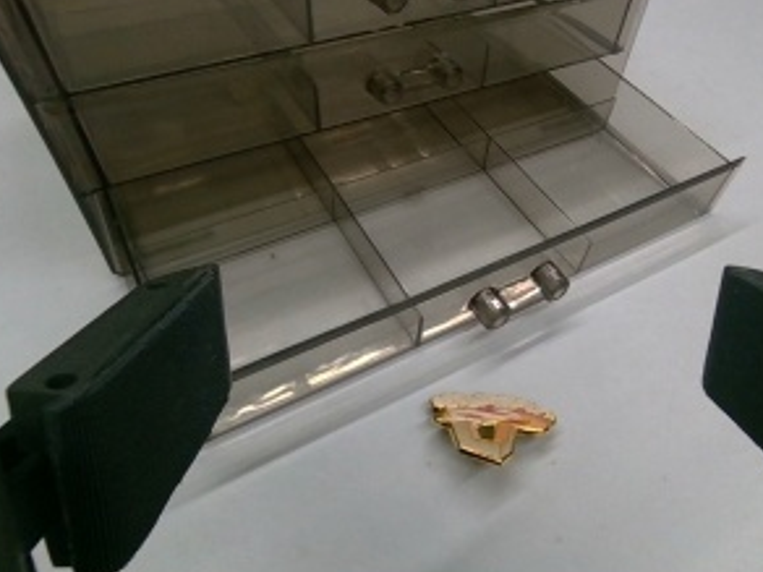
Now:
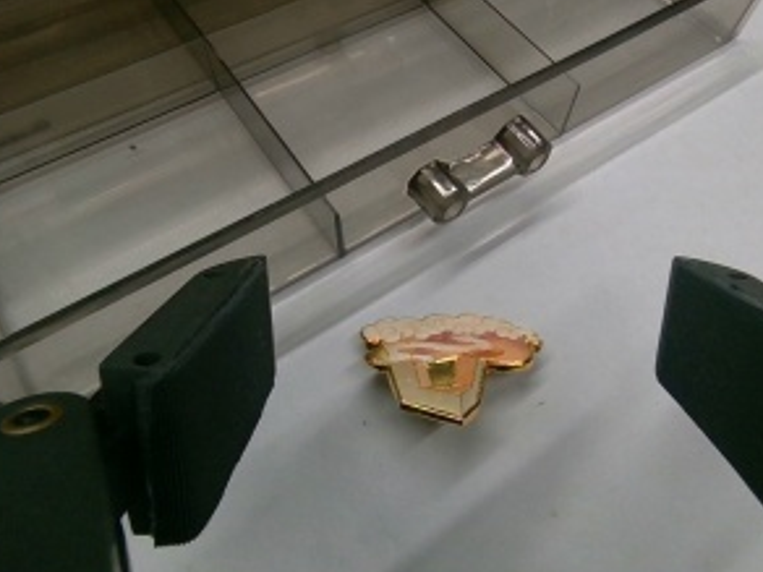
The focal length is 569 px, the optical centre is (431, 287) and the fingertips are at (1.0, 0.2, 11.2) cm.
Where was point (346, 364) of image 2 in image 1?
[417, 421]
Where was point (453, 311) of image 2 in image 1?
[494, 391]
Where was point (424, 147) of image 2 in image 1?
[484, 278]
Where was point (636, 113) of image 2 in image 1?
[632, 262]
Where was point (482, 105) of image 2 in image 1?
[526, 253]
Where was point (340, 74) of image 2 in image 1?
[422, 215]
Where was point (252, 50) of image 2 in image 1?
[361, 192]
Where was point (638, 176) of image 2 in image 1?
[632, 307]
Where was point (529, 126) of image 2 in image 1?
[555, 268]
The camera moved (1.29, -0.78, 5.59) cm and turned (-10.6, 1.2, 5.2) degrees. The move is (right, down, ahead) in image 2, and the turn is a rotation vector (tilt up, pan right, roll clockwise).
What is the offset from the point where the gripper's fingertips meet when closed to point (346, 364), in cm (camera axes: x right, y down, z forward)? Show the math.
Match in image 1: (417, 421)
Lens distortion: small
With the camera's turn undone = (417, 421) rotated by (10.6, -1.2, -5.2) degrees = (413, 315)
Parallax in x = 413 - 346 = 67 px
Pixels from centre = 413 - 431 = -18 px
Depth = (focal length * move right - pixels from centre * move ahead) / parallax = (569 * 1.29 - (-18) * 5.59) / 67 = (734.01 - (-100.62)) / 67 = 834.63 / 67 = 12.5 cm
Right of the camera = (x - centre x) * depth / focal length = (346 - 431) * 12.5 / 569 = -1.9 cm
Down from the camera = (y - centre y) * depth / focal length = (364 - 287) * 12.5 / 569 = 1.7 cm
From the fingertips = (right, down, depth) - fingertips = (-1.9, 1.7, 12.5) - (1.0, 0.2, 11.2) = (-2.9, 1.5, 1.3) cm
Between the fingers? no
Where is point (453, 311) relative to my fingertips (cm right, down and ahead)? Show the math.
Match in image 1: (494, 391)
Lens distortion: small
With the camera's turn undone = (494, 391) rotated by (10.6, -1.2, -5.2) degrees = (485, 279)
Parallax in x = 485 - 453 = 32 px
Pixels from centre = 485 - 431 = 54 px
Depth = (focal length * move right - pixels from centre * move ahead) / parallax = (569 * 1.29 - 54 * 5.59) / 32 = (734.01 - 301.86) / 32 = 432.15 / 32 = 13.5 cm
Right of the camera = (x - centre x) * depth / focal length = (453 - 431) * 13.5 / 569 = 0.5 cm
Down from the camera = (y - centre y) * depth / focal length = (311 - 287) * 13.5 / 569 = 0.6 cm
From the fingertips = (right, down, depth) - fingertips = (0.5, 0.6, 13.5) - (1.0, 0.2, 11.2) = (-0.5, 0.4, 2.3) cm
Between the fingers? no
